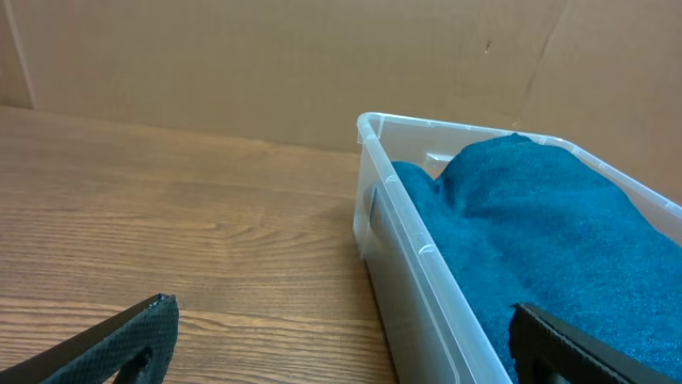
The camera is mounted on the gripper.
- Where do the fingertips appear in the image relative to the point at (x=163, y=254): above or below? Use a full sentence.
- In the image, the fingertips are below the point at (x=163, y=254).
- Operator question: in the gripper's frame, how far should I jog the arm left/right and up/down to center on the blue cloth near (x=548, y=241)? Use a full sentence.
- To center the blue cloth near (x=548, y=241) on the tool axis, the gripper moves 14.7 centimeters to the right and 6.7 centimeters down.
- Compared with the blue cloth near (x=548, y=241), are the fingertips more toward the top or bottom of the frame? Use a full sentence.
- The fingertips are closer to the bottom edge than the blue cloth near (x=548, y=241).
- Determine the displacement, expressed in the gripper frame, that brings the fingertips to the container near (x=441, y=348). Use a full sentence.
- To touch the container near (x=441, y=348), the robot must shift its gripper 4.9 centimeters to the right, 7.1 centimeters down and 4.8 centimeters forward.
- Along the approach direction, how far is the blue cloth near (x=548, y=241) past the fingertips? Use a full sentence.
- In the gripper's forward direction, the gap from the tips to the blue cloth near (x=548, y=241) measures 13.5 centimeters.
